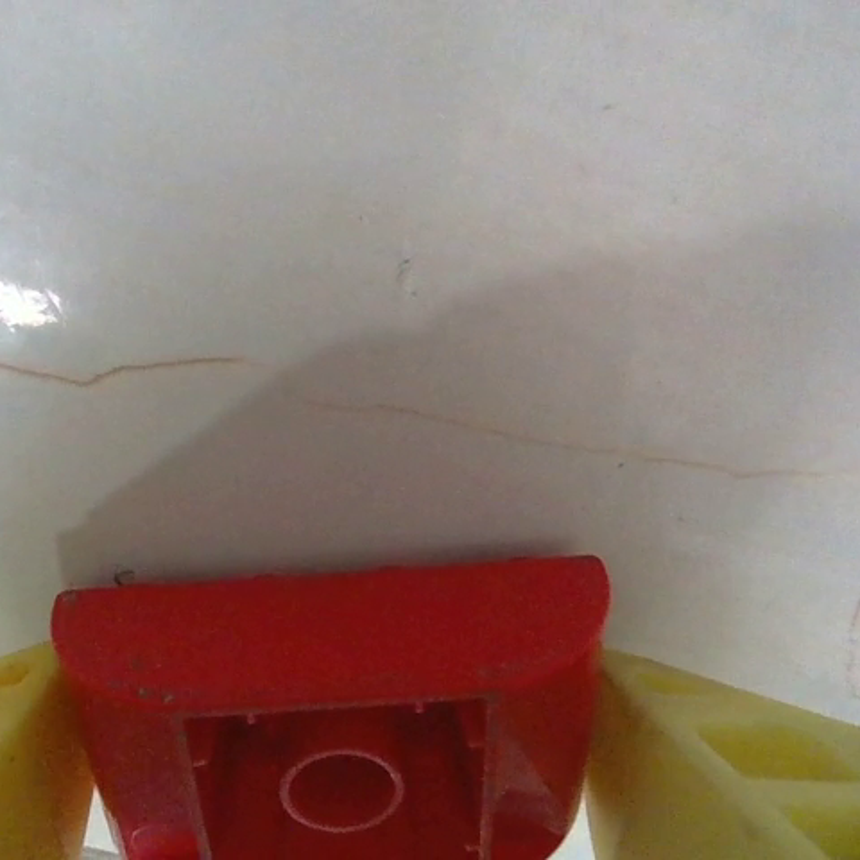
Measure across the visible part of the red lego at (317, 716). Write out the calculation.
Physical size: about 5.5 cm
Endpoints: (81, 724), (591, 707)
Size in the image = sqrt((591 - 81)^2 + (724 - 707)^2) = 510 px
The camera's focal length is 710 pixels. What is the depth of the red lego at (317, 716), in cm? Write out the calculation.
Distance from the camera = focal length * physical size / size in the image = 710 * 5.5 / 510 = 7.7 cm
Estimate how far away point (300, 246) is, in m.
0.070
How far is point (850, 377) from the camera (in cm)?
7.8
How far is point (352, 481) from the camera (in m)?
0.082
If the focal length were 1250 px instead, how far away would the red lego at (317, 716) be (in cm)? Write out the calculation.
Distance from the camera = focal length * physical size / size in the image = 1250 * 5.5 / 510 = 13.5 cm
